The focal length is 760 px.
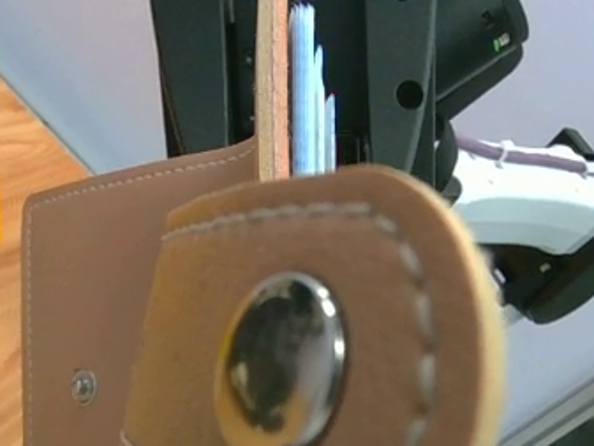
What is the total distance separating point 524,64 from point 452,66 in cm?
53.9

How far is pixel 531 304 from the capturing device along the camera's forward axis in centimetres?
63.2

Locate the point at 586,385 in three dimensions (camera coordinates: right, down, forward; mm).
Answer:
(341, 191, 878)

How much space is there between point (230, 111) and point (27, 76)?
887 mm

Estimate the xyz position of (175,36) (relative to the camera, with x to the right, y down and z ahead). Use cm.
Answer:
(-3.5, -5.3, 22.2)

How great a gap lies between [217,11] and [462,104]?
0.502 ft

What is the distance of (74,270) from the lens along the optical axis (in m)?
0.169

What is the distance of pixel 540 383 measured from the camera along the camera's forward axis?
35.34 inches

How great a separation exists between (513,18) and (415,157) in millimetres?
121

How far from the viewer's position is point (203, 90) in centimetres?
21.8

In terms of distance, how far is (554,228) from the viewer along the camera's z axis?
22.11 inches

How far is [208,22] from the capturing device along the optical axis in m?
0.223

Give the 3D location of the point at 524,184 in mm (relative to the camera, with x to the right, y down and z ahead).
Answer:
(157, -26, 527)

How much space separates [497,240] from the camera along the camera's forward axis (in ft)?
1.805

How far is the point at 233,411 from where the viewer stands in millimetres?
63

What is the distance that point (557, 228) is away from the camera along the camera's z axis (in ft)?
1.850

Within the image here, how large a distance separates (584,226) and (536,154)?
8.1 cm
